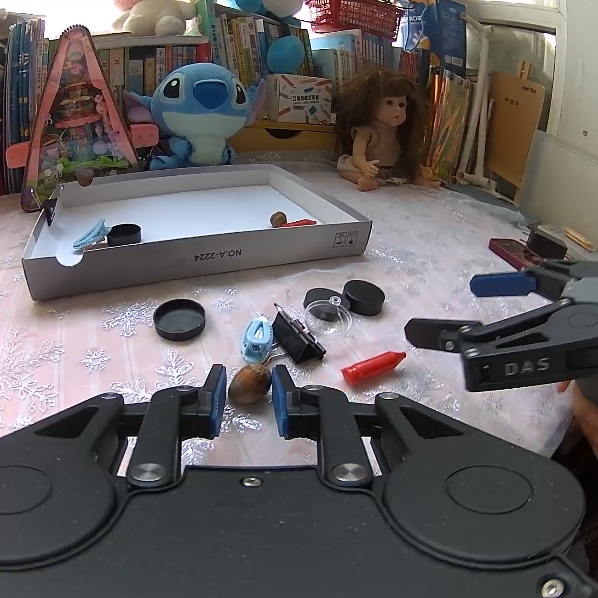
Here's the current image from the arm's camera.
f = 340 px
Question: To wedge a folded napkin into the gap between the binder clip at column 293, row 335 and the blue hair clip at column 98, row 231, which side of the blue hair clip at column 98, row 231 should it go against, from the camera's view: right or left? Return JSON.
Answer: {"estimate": "right"}

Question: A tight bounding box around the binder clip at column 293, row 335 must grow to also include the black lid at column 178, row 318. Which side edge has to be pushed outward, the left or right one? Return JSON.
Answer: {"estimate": "left"}

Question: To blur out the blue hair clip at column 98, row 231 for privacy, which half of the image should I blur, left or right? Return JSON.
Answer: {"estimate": "left"}

